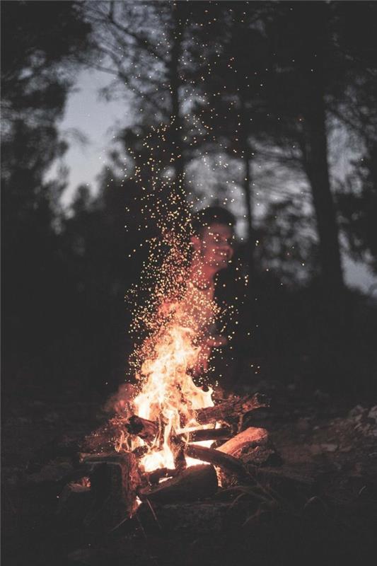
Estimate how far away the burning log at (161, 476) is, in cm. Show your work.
Edges: (144, 481), (176, 469)
True size ≈ 24.6 cm
Size in the image = √((176 − 144)² + (481 − 469)²) = 34 px
Focal length ≈ 540 px
Depth = focal length × true size / size in the image = 540 × 24.6 / 34 = 390.7 cm
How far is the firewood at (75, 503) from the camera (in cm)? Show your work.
Edges: (74, 482), (74, 524)
True size ≈ 27.9 cm
Size in the image = 524 − 482 = 42 px
Depth = focal length × true size / size in the image = 540 × 27.9 / 42 = 358.7 cm
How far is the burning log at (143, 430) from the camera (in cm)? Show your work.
Edges: (127, 421), (157, 435)
True size ≈ 25.4 cm
Size in the image = √((157 − 127)² + (435 − 421)²) = 33 px
Depth = focal length × true size / size in the image = 540 × 25.4 / 33 = 415.6 cm
